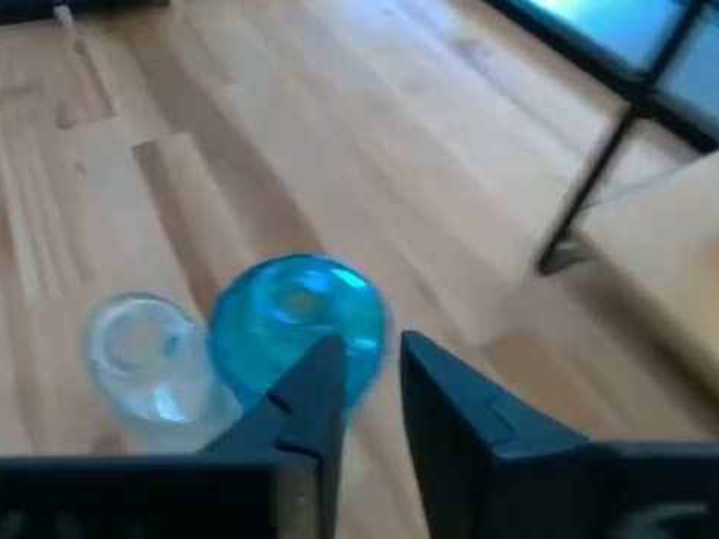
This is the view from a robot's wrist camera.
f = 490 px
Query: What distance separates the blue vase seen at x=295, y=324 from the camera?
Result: 6.8in.
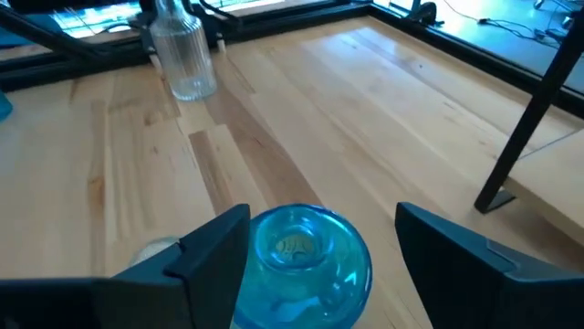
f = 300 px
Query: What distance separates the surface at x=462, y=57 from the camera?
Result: 17.5in.
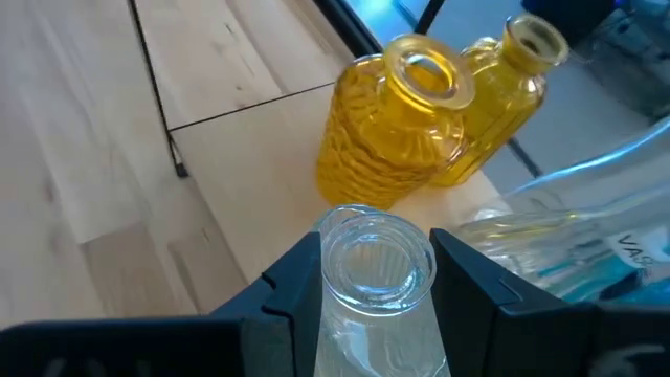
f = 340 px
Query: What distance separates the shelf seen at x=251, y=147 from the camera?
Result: 8.8in.
